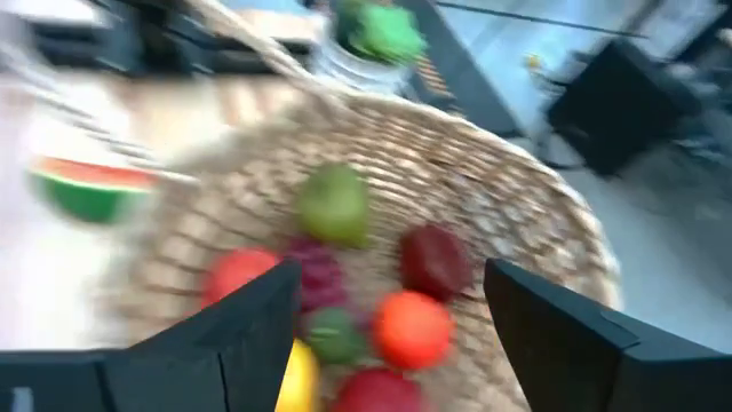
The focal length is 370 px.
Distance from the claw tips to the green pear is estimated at 23.8cm.
